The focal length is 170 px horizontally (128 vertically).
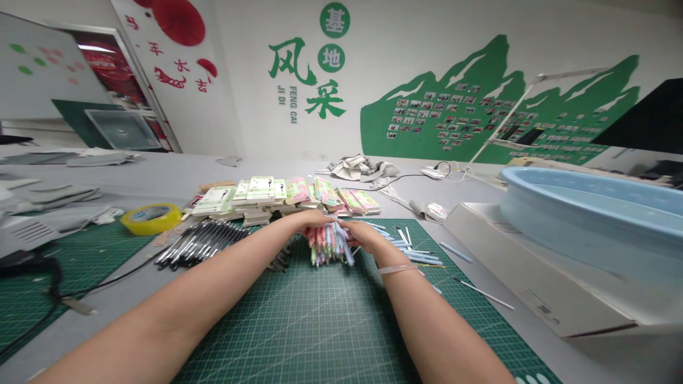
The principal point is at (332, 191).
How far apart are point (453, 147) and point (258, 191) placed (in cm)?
416.2

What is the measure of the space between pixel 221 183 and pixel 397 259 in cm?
74.1

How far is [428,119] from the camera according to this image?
290.1 cm

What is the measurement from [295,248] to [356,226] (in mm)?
185

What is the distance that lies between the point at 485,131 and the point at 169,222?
15.585 ft

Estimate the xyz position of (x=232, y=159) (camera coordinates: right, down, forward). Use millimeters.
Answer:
(-643, -270, 1065)

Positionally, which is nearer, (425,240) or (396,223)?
(425,240)

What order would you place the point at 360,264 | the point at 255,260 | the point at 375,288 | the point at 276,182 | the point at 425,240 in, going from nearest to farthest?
the point at 255,260 < the point at 375,288 < the point at 360,264 < the point at 425,240 < the point at 276,182

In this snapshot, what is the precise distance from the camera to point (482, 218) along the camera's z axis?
444mm

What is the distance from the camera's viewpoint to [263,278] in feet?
1.144

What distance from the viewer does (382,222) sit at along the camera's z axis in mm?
562

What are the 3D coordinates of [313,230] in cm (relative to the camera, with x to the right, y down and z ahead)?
(-4.7, 12.8, 41.2)

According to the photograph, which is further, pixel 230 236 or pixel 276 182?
pixel 276 182

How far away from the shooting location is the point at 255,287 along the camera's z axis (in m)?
0.329

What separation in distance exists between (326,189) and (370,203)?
18.7cm

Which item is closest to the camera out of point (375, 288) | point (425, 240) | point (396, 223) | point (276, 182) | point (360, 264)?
point (375, 288)

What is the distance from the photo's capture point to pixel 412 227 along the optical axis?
550mm

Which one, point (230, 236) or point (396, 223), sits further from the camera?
point (396, 223)

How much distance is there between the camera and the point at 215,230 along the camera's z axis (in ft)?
1.406

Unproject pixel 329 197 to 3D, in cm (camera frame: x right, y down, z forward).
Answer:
(-1.0, 3.1, 57.9)

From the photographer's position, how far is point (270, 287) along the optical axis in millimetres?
331

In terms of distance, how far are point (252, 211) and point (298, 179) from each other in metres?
0.236

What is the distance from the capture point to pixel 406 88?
95.19 inches
